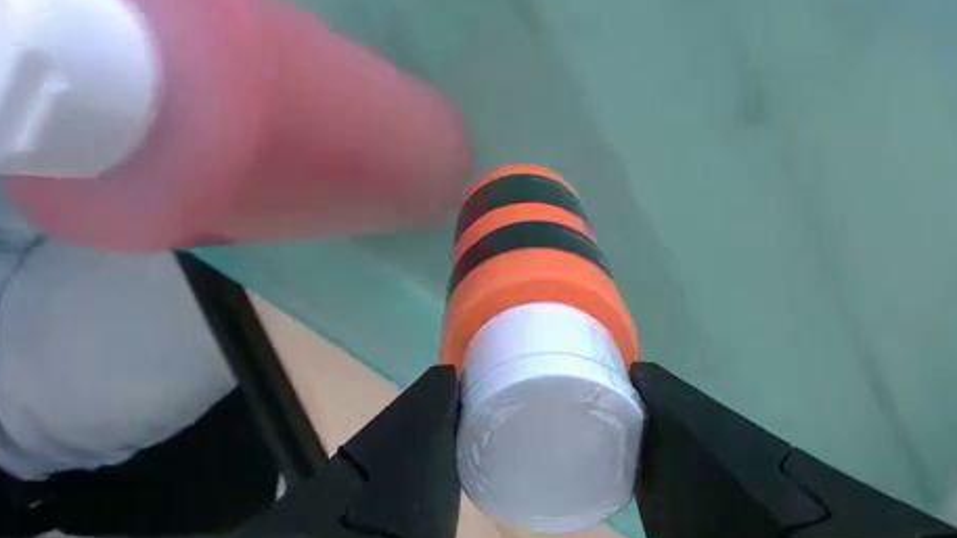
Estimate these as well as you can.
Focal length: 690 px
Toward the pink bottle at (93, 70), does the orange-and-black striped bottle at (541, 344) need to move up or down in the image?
Up.
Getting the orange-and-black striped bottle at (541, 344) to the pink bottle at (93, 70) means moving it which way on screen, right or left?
Left.
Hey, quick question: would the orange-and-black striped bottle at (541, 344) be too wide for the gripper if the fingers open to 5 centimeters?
No.
